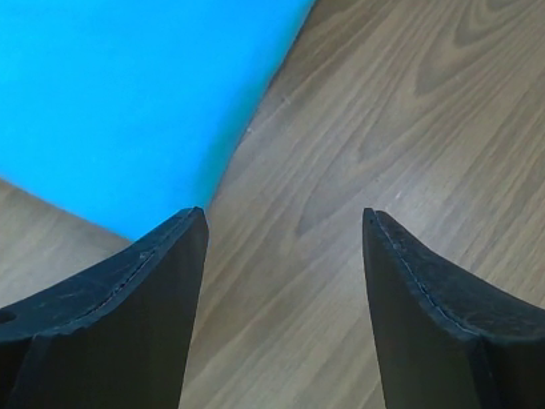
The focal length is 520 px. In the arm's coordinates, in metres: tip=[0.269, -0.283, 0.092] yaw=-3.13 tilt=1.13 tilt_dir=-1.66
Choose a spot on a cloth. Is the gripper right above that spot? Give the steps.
Cloth: at (93, 1)
Where the gripper would land: (254, 241)
Offset right in the picture ≈ -0.069 m
Offset up in the picture ≈ 0.095 m
Picture right, in the arm's axes = (cos(yaw), sin(yaw)) = (cos(-3.13), sin(-3.13)) = (-1.000, -0.012)
Picture up, in the arm's axes = (-sin(yaw), cos(yaw)) = (0.012, -1.000)
Move = offset right * picture right + offset up * picture up = -0.069 * (-1.000, -0.012) + 0.095 * (0.012, -1.000) = (0.070, -0.094) m
Goal = tip + move = (0.269, -0.283) + (0.070, -0.094) = (0.339, -0.377) m
Length of the move = sqrt(0.070^2 + (-0.094)^2) = 0.117 m
Lined up (within 0.02 m)? 0.117 >= 0.02, so no
